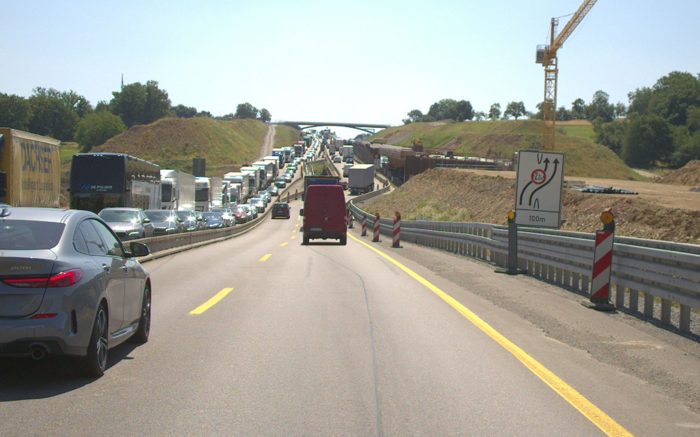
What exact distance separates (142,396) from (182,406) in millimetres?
519

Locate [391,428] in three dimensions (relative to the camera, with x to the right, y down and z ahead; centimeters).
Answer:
(27, 138, 832)

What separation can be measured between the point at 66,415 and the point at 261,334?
558 cm

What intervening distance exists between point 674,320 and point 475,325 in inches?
120

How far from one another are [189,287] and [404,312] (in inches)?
211

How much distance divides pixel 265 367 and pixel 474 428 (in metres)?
3.59

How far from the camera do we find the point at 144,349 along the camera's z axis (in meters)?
12.4

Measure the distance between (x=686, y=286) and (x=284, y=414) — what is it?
840 cm

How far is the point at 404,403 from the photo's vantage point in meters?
9.45

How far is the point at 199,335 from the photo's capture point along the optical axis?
1399cm

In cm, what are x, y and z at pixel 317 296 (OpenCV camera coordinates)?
(-52, 123, 2010)

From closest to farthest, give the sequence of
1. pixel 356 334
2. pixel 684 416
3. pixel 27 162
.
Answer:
pixel 684 416
pixel 356 334
pixel 27 162

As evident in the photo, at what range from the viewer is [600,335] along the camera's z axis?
48.8ft

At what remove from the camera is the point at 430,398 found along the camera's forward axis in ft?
31.8

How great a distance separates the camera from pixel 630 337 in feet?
48.5

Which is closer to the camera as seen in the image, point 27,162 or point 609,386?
point 609,386

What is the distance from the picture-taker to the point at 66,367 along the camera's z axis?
9222 millimetres

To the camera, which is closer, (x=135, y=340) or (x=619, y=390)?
(x=619, y=390)

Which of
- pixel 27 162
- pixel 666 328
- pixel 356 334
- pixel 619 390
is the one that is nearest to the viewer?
pixel 619 390

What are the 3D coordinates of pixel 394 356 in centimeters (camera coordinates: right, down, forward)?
(44, 135, 1239)

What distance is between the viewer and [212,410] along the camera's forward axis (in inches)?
363

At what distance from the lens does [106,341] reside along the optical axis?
1090cm

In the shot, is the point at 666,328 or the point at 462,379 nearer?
the point at 462,379
